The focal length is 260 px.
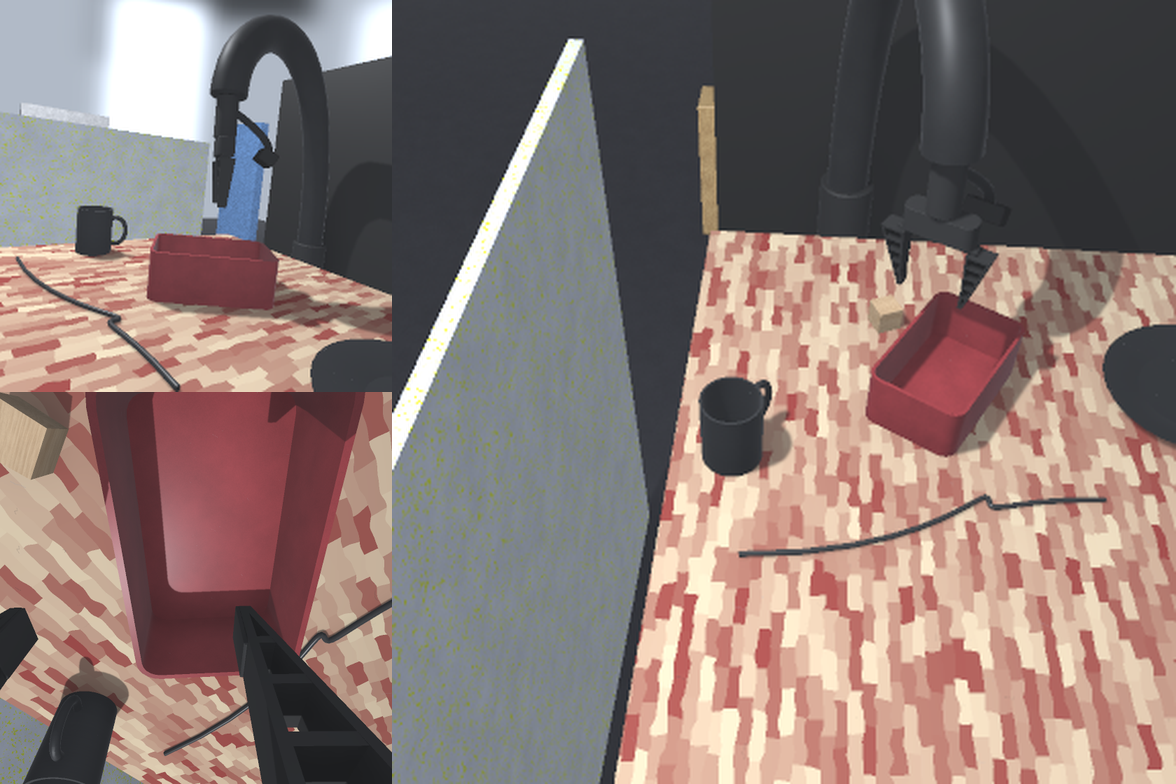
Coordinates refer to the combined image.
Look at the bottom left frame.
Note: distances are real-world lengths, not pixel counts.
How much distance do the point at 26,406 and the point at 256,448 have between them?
0.526ft

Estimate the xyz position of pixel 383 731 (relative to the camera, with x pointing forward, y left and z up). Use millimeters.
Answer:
(411, -298, -228)

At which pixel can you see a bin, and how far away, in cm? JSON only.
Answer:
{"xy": [218, 513], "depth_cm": 22.1}

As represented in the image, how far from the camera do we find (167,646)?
0.241 meters

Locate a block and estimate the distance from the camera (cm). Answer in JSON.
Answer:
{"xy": [28, 438], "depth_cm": 16.0}

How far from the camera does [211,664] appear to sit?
8.71 inches

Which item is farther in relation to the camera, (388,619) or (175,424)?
(388,619)

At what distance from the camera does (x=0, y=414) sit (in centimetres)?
15.4

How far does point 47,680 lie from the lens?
0.321 m

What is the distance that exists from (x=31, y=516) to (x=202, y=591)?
0.540ft

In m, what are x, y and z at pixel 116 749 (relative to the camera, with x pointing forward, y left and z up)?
(0.406, 0.125, -0.254)

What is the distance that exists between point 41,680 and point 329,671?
1.197 ft

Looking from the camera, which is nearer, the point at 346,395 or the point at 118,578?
the point at 346,395

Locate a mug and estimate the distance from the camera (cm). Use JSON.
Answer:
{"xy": [75, 741], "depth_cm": 28.1}

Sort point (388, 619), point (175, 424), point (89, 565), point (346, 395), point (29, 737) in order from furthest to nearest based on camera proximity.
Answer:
point (29, 737)
point (388, 619)
point (89, 565)
point (175, 424)
point (346, 395)

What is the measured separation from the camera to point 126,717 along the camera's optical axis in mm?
366

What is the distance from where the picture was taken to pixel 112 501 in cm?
14.1

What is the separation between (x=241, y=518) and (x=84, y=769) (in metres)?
0.295

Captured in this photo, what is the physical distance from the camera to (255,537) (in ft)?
0.766

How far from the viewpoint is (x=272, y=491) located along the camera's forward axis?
0.213m
